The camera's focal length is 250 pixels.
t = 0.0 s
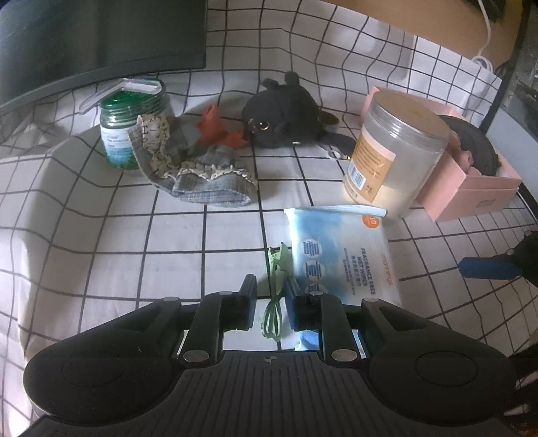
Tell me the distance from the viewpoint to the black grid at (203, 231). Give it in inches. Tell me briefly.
Depth: 7.6 inches.
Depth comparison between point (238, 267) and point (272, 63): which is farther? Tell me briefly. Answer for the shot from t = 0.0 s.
It's point (272, 63).
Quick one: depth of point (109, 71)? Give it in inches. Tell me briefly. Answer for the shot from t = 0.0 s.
7.4 inches from the camera.
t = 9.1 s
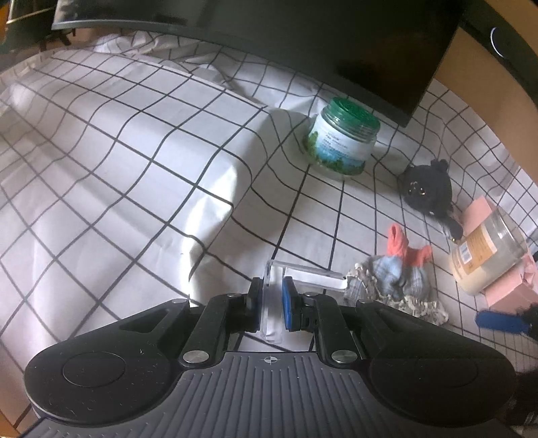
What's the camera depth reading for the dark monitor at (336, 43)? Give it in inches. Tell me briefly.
It's 9.4 inches away.
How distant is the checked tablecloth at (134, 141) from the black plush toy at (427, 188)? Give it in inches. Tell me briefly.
Roughly 13.3 inches.
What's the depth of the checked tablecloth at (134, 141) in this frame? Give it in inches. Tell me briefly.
About 7.6 inches.
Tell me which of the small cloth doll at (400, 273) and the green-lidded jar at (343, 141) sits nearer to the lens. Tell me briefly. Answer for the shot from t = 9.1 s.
the small cloth doll
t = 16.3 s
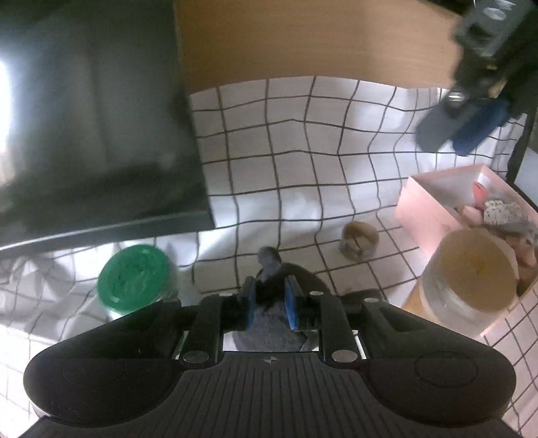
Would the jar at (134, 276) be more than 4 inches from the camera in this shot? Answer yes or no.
Yes
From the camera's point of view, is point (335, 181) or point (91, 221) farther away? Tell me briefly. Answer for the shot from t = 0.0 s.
The farther one is point (335, 181).
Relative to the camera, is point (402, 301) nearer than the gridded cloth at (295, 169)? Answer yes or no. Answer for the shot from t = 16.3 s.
Yes
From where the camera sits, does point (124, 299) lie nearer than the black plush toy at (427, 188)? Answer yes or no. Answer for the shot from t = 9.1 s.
Yes
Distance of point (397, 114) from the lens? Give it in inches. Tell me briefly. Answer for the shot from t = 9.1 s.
The depth is 10.5 inches.
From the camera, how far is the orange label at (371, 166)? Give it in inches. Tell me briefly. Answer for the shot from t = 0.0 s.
I'd say 7.4 inches.
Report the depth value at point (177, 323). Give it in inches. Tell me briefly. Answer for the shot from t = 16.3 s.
Looks like 3.2 inches.
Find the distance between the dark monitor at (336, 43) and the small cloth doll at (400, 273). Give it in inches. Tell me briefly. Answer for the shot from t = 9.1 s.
Approximately 10.4 inches.
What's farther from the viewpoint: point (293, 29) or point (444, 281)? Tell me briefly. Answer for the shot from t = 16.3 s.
Point (293, 29) lies farther out.
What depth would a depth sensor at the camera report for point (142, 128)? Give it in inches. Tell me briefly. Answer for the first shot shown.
7.0 inches from the camera.
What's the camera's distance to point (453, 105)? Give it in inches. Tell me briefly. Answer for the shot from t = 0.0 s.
Approximately 14.2 inches.
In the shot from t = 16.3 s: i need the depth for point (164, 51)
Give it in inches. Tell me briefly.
Approximately 4.3 inches.
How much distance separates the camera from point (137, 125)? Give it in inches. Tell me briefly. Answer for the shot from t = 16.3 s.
Roughly 5.2 inches.
